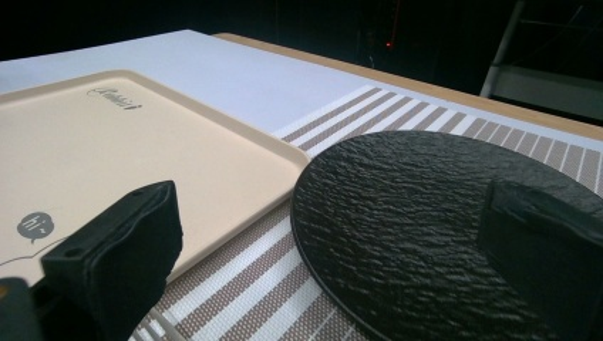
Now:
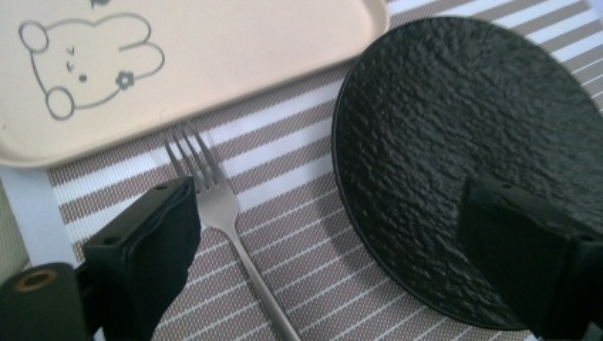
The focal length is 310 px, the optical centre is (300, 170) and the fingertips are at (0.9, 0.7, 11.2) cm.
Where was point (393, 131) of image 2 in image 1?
[358, 230]
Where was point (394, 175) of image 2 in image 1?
[383, 266]
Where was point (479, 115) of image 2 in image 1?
[425, 190]
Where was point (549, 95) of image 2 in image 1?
[466, 156]
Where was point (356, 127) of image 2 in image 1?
[320, 237]
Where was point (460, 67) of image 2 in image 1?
[383, 165]
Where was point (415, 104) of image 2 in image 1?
[365, 202]
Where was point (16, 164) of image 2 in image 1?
out of view
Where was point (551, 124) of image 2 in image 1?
[484, 173]
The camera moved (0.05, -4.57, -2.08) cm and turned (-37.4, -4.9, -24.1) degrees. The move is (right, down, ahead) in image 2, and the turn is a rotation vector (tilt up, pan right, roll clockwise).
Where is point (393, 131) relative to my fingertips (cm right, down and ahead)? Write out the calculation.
Match in image 1: (358, 230)
Lens distortion: small
With the camera's turn undone = (358, 230) rotated by (37.4, 4.9, 24.1) degrees = (404, 50)
Disparity in y = 50 − 131 = -81 px
Pixels from centre = 50 − 170 = -120 px
Depth = (focal length × move down − pixels from centre × move ahead) ÷ disparity = (310 × (-4.57) − (-120) × (-2.08)) ÷ (-81) = (-1416.7 − 249.6) ÷ (-81) = -1666.3 ÷ (-81) = 20.6 cm
Right of the camera = (x − centre x) × depth ÷ focal length = (393 − 300) × 20.6 ÷ 310 = 6.2 cm
Down from the camera = (y − centre y) × depth ÷ focal length = (131 − 170) × 20.6 ÷ 310 = -2.6 cm
Offset = (right, down, depth) − fingertips = (6.2, -2.6, 20.6) − (0.9, 0.7, 11.2) = (5.3, -3.3, 9.4) cm
Is that point where the fingertips would close? no
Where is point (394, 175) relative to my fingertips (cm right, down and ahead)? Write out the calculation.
Match in image 1: (383, 266)
Lens distortion: small
With the camera's turn undone = (383, 266) rotated by (37.4, 4.9, 24.1) degrees = (407, 95)
Disparity in y = 95 − 175 = -80 px
Pixels from centre = 95 − 170 = -75 px
Depth = (focal length × move down − pixels from centre × move ahead) ÷ disparity = (310 × (-4.57) − (-75) × (-2.08)) ÷ (-80) = (-1416.7 − 156) ÷ (-80) = -1572.7 ÷ (-80) = 19.7 cm
Right of the camera = (x − centre x) × depth ÷ focal length = (394 − 300) × 19.7 ÷ 310 = 6.0 cm
Down from the camera = (y − centre y) × depth ÷ focal length = (175 − 170) × 19.7 ÷ 310 = 0.3 cm
Offset = (right, down, depth) − fingertips = (6.0, 0.3, 19.7) − (0.9, 0.7, 11.2) = (5.1, -0.4, 8.5) cm
Is that point where the fingertips would close? no
